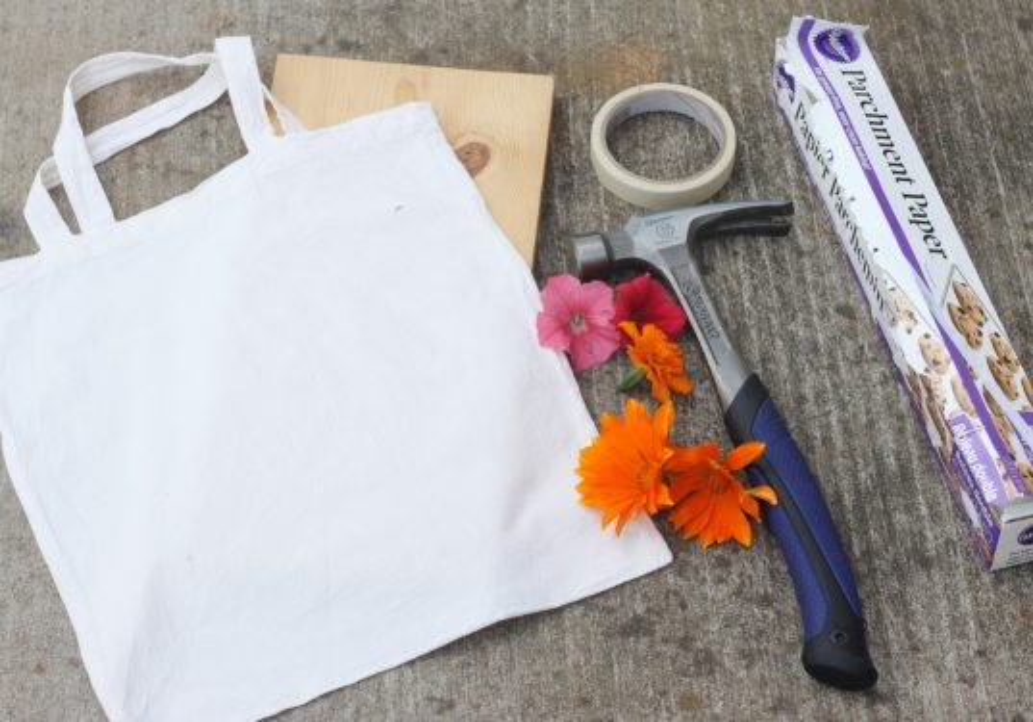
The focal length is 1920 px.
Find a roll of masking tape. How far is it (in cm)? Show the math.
Location: (670, 104)
Edge pixels: (593, 143), (733, 149)
Size in the image = √((733 − 593)² + (149 − 143)²) = 140 px
True size ≈ 9.9 cm
Distance from the camera = focal length × true size / size in the image = 1920 × 9.9 / 140 = 135.8 cm
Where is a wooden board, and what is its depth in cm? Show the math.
Location: (464, 116)
Edge pixels: (279, 56), (543, 162)
Size in the image = √((543 − 279)² + (162 − 56)²) = 284 px
True size ≈ 20.7 cm
Distance from the camera = focal length × true size / size in the image = 1920 × 20.7 / 284 = 139.9 cm
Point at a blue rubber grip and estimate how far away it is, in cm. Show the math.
Location: (806, 543)
Edge pixels: (749, 378), (856, 686)
Size in the image = √((856 − 749)² + (686 − 378)²) = 326 px
True size ≈ 20.4 cm
Distance from the camera = focal length × true size / size in the image = 1920 × 20.4 / 326 = 120.1 cm
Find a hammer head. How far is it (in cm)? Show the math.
Location: (674, 233)
Edge pixels: (574, 258), (791, 206)
Size in the image = √((791 − 574)² + (258 − 206)²) = 223 px
True size ≈ 15.3 cm
Distance from the camera = focal length × true size / size in the image = 1920 × 15.3 / 223 = 131.7 cm
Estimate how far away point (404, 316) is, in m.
1.308
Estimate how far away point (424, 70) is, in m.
1.415
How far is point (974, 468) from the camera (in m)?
1.204
